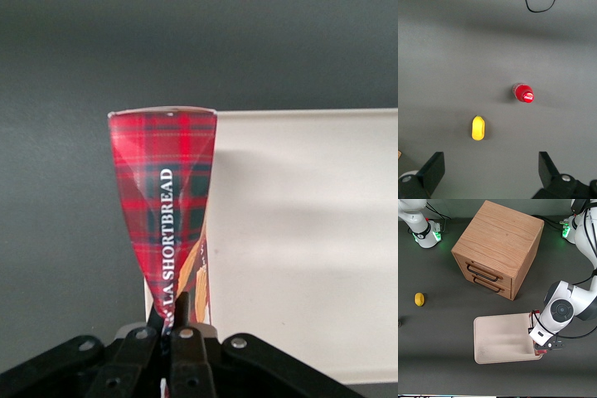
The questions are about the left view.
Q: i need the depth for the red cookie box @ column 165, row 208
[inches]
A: 4.7 inches.
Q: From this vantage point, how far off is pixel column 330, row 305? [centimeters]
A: 32.0 centimeters.
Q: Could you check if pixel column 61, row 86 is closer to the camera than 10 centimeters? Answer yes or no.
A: No.
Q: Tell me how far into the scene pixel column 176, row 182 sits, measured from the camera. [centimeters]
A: 12.1 centimeters.
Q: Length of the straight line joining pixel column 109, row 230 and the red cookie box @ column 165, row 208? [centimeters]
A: 20.1 centimeters.
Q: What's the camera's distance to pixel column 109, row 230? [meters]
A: 0.306 meters.
